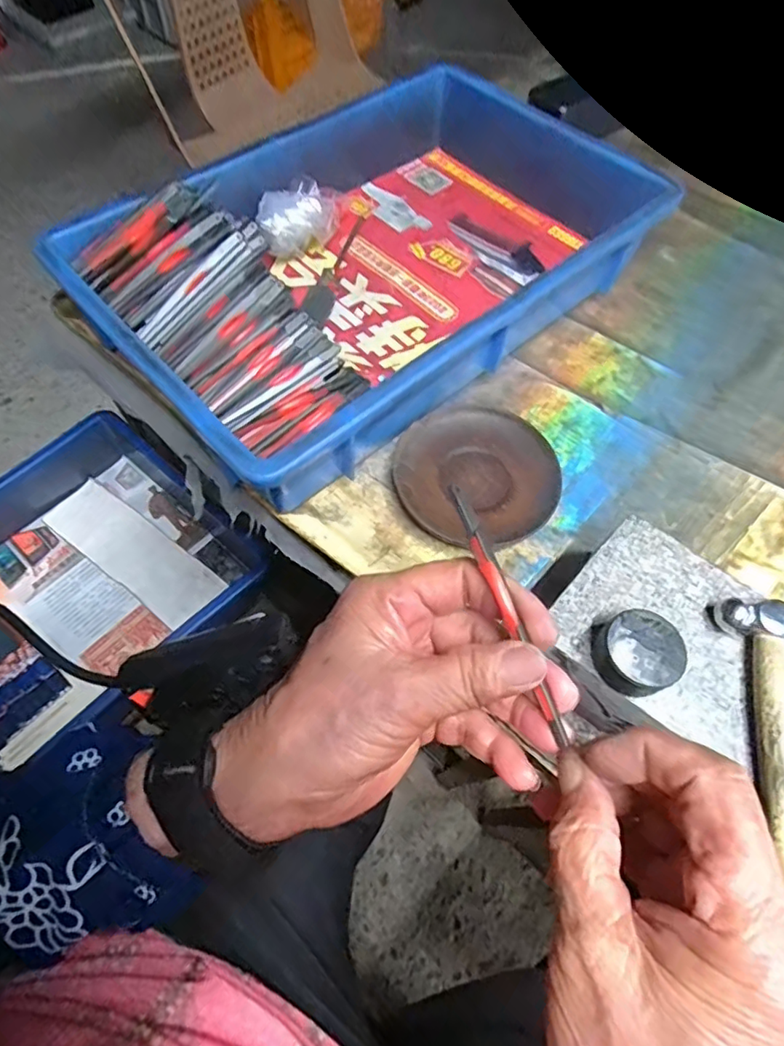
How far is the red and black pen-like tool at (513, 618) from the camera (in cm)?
20.4
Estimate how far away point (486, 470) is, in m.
0.38
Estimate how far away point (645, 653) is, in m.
0.26
